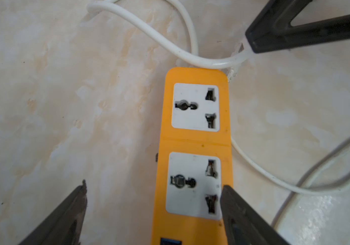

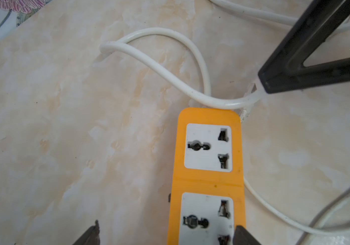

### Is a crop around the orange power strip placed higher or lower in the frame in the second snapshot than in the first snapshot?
Lower

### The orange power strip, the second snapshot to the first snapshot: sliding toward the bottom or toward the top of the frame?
Toward the top

